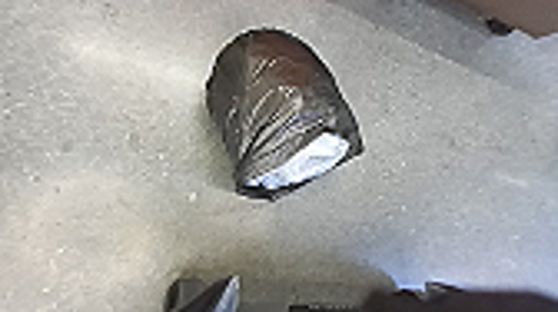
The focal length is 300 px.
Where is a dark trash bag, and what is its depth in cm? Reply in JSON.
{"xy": [280, 114], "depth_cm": 52.4}
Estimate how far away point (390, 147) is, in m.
0.90
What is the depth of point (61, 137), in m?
0.60
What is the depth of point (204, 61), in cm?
71.5
